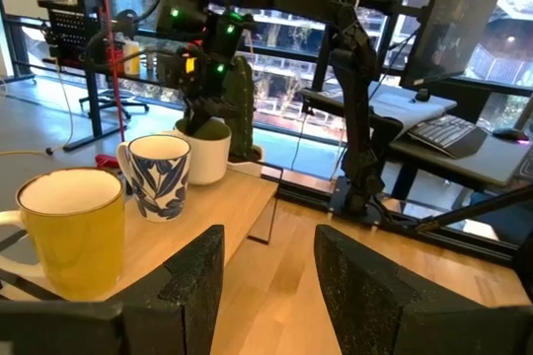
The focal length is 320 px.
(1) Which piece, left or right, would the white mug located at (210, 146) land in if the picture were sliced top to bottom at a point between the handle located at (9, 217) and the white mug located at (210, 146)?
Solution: right
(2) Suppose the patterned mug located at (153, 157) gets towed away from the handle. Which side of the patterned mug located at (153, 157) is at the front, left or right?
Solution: right
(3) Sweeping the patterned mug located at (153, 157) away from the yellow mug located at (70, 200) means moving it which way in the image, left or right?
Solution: right
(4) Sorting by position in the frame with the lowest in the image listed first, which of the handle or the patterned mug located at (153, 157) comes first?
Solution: the handle
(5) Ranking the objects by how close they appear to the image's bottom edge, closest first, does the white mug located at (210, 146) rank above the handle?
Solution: no
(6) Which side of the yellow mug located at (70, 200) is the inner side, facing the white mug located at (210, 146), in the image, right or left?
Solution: right
